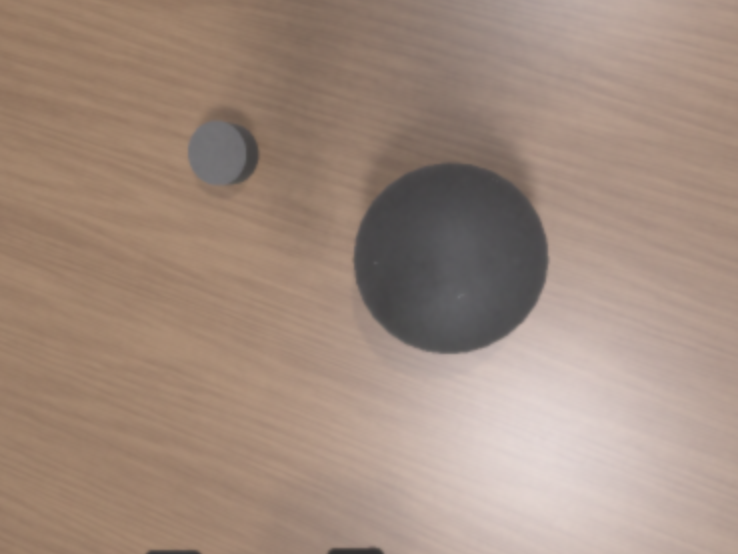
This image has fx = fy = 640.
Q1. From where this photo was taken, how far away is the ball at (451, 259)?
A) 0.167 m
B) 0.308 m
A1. A)

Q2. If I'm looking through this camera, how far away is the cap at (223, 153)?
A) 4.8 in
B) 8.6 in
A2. B)

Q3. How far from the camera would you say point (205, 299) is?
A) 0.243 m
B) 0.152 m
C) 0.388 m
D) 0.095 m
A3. A)

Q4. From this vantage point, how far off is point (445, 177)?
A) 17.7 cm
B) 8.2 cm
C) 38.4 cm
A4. A)

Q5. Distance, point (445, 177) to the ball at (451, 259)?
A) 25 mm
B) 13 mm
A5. A)

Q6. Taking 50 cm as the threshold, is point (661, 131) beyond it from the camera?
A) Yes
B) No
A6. B)

